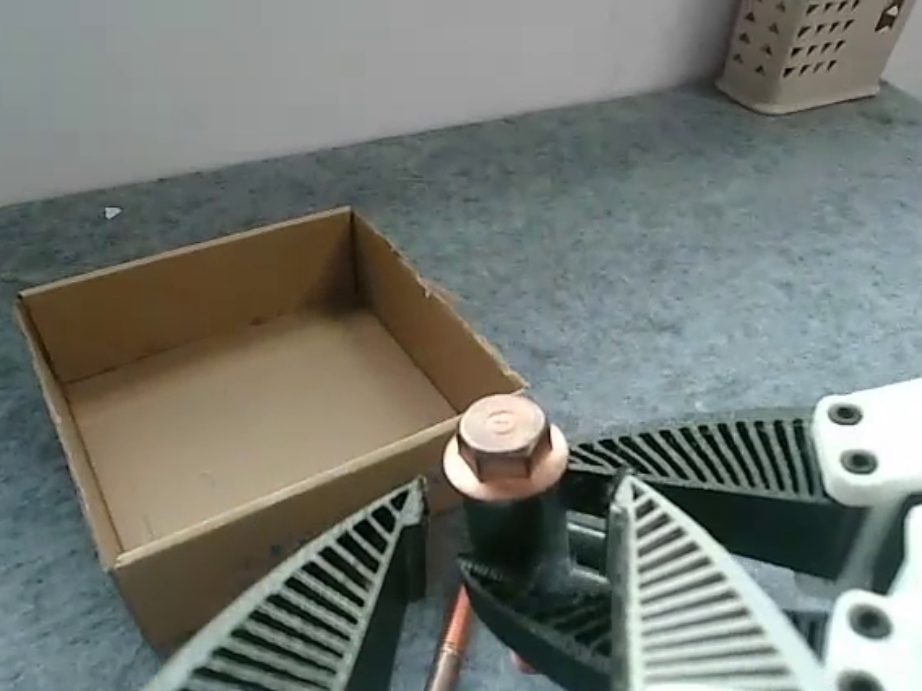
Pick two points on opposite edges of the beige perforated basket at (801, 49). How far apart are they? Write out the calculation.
Actual size: about 13.9 cm
Edges: (728, 57), (890, 57)
Size in pixels = 890 - 728 = 162 px
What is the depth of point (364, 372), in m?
0.351
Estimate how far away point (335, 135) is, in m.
0.501
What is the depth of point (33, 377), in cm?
33.6
